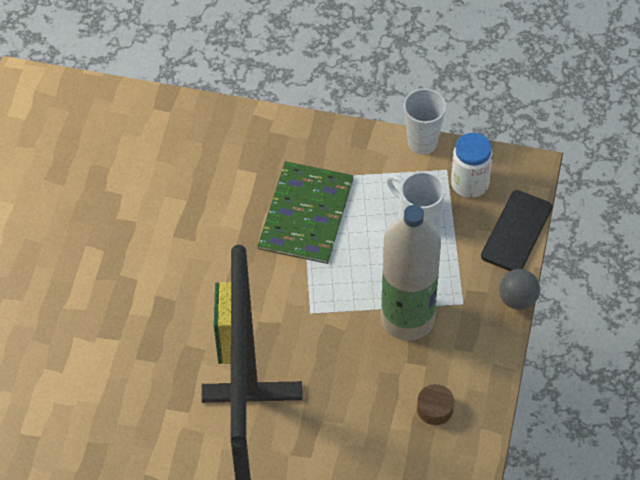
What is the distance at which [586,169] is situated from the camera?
4230 mm

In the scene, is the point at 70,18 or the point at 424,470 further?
the point at 70,18

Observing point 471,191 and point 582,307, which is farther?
point 582,307

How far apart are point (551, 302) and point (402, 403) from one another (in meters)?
1.212

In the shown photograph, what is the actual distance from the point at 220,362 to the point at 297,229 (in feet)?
1.733

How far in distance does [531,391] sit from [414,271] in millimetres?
1224

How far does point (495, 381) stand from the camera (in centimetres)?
291.7

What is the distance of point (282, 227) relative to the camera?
120.68 inches

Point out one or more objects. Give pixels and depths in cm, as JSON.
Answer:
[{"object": "jar", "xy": [471, 165], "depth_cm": 302.1}, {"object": "ball", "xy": [519, 289], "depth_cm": 293.5}]

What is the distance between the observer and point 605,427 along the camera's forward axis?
12.723 feet

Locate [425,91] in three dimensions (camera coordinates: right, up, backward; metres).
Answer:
(0.179, 0.251, -3.095)

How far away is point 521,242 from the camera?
9.994ft

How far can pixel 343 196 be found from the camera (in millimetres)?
3097

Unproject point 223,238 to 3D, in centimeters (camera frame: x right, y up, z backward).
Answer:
(-16.2, 0.3, -306.7)

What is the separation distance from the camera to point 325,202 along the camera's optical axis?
309.1 cm

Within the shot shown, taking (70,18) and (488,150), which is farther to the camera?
(70,18)

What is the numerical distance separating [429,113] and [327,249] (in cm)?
30.6

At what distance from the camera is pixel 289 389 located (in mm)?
2900
